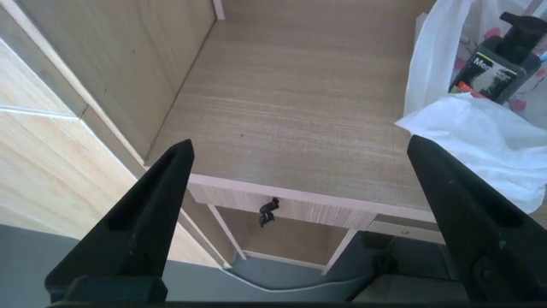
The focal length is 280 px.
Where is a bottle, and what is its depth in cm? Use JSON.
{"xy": [502, 63], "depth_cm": 31.2}
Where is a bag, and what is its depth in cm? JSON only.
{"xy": [491, 136], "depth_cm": 27.4}
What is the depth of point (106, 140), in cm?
29.8
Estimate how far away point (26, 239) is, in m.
1.00
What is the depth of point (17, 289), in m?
0.91
